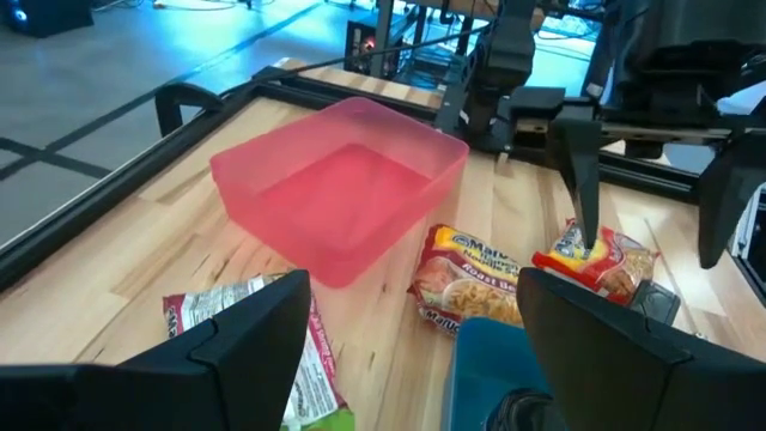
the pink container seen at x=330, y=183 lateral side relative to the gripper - Left
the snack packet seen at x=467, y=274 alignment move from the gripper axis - Right by 6 cm; down by 11 cm
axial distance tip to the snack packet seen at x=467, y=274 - 21 cm
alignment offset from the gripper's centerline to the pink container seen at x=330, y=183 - Left by 8 cm; down by 7 cm
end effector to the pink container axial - 39 cm
